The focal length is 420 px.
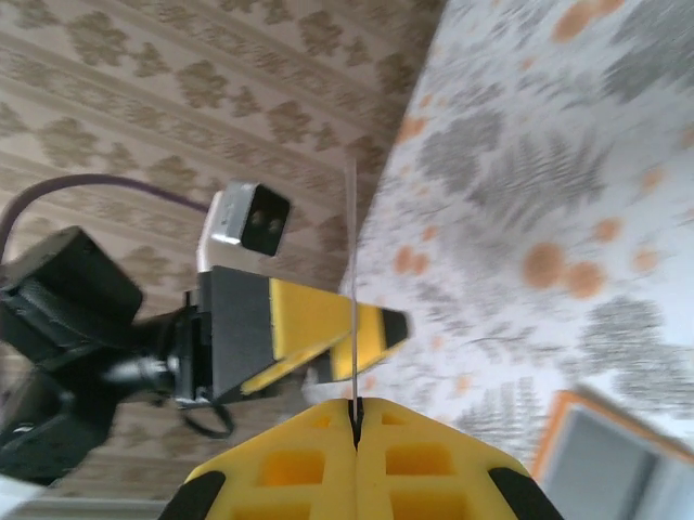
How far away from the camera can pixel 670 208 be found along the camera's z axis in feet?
0.89

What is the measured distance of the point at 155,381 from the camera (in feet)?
0.83

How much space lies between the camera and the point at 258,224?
0.26 metres

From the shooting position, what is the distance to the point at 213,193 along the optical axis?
64.5 cm

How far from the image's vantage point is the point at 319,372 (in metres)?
0.28

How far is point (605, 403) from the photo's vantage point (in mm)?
274

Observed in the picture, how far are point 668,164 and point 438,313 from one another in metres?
0.24

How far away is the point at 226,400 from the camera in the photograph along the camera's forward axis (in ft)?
0.62

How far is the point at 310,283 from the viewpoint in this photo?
2.421 feet

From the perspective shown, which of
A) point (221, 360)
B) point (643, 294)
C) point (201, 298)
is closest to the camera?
point (221, 360)

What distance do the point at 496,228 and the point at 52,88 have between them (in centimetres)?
57.8

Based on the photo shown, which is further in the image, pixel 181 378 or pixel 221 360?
pixel 181 378

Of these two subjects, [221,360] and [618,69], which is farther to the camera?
[618,69]

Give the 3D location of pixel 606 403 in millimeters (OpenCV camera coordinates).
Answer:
(167, 94, 273)

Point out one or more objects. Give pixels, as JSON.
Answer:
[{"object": "edge-on card", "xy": [352, 271]}]

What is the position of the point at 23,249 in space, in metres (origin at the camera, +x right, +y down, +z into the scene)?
(-0.447, -0.014, 0.573)

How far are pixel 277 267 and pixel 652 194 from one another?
54.1 centimetres

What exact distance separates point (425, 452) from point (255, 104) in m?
0.64
